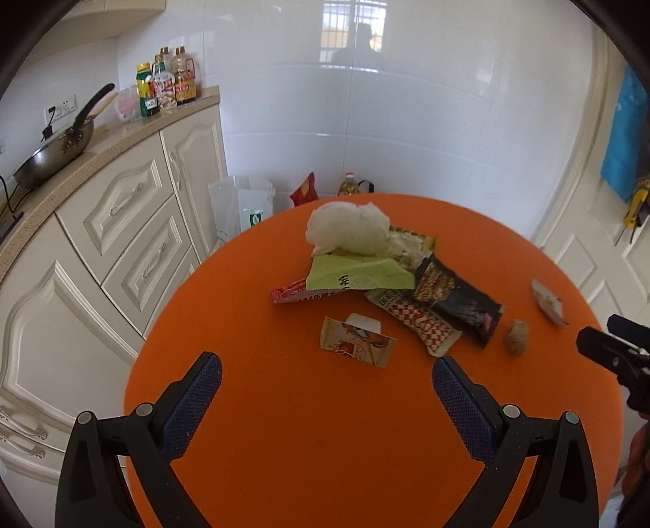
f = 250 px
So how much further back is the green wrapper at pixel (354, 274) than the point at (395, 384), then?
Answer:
~39 mm.
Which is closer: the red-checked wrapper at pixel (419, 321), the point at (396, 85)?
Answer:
The red-checked wrapper at pixel (419, 321).
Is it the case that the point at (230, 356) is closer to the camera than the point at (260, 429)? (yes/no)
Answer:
No.
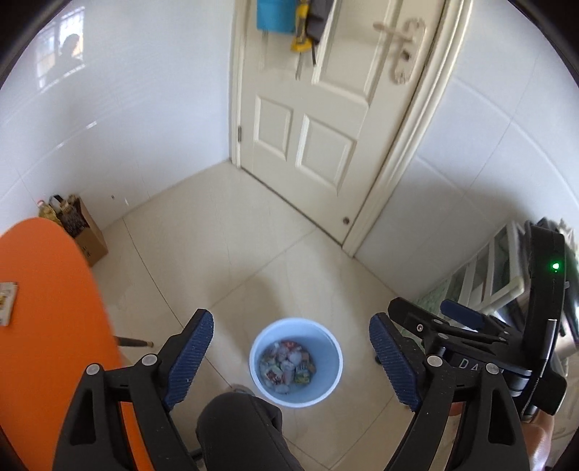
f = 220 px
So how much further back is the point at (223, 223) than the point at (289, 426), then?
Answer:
~459 mm.
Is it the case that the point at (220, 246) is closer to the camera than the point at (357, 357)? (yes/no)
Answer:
No.
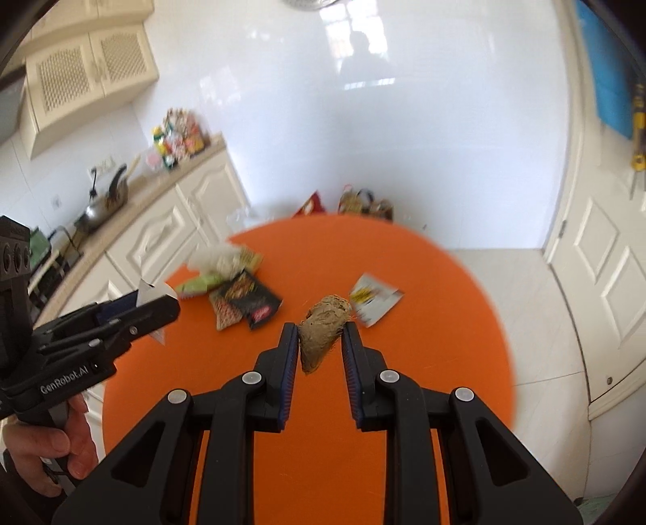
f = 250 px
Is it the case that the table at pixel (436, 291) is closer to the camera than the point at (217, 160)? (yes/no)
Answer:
Yes.
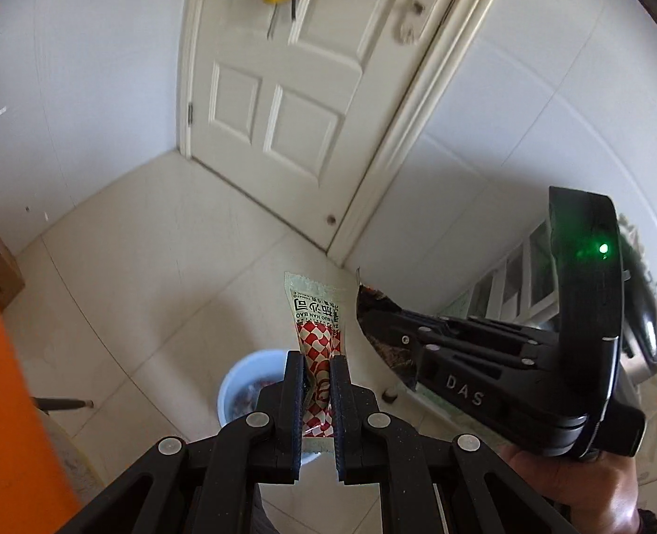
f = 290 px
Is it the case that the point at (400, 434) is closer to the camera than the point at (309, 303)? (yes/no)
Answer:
Yes.
